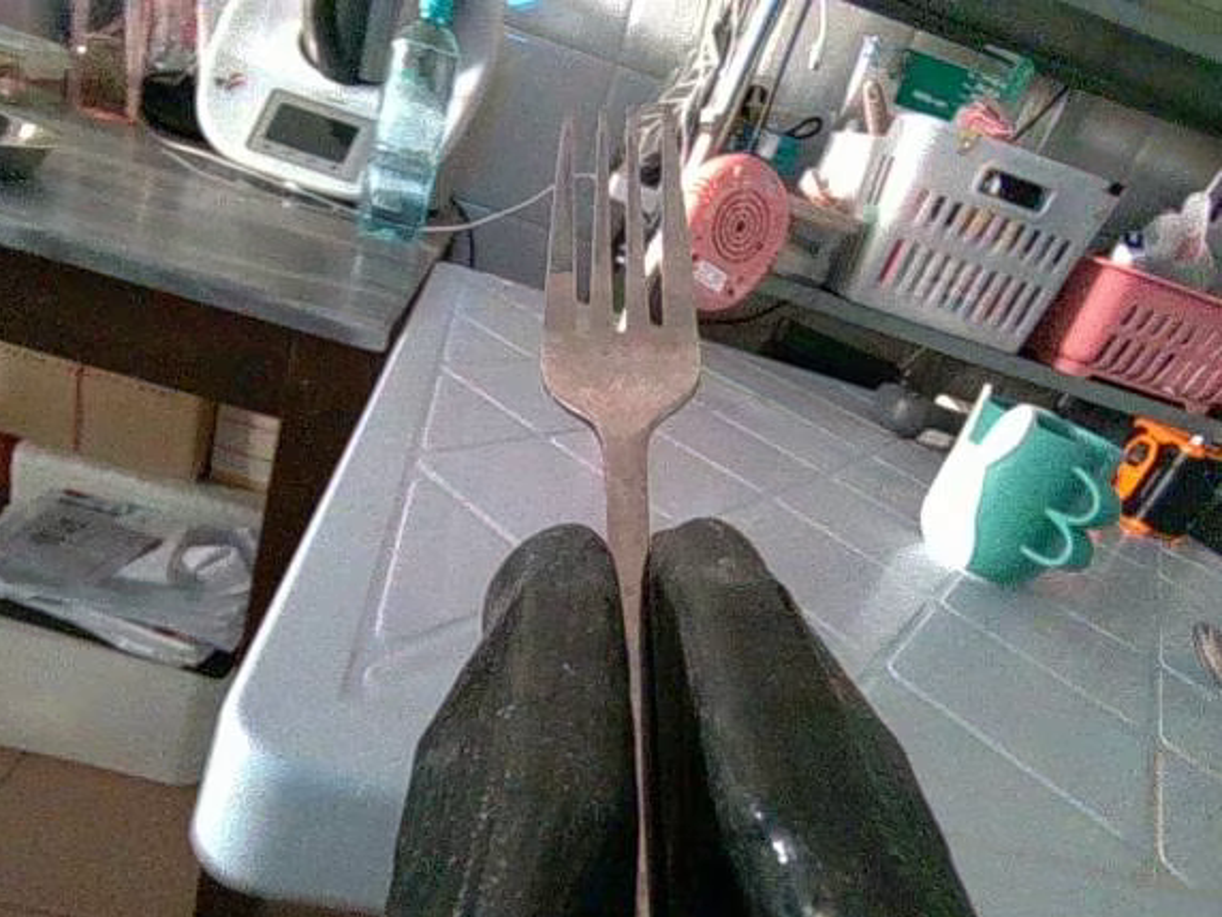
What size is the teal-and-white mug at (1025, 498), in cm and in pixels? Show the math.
True size ≈ 10.0 cm
Endpoints: (986, 579), (1065, 420)
Apparent size = √((1065 - 986)² + (579 - 420)²) = 178 px
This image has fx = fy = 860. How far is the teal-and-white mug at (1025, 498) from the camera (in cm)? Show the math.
Depth = focal length × true size / apparent size = 860 × 10.0 / 178 = 48.3 cm
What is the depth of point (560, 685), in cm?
6.6
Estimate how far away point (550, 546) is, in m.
0.090
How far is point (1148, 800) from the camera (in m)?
0.332
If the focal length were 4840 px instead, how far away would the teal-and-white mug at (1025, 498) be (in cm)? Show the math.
Depth = focal length × true size / apparent size = 4840 × 10.0 / 178 = 271.9 cm
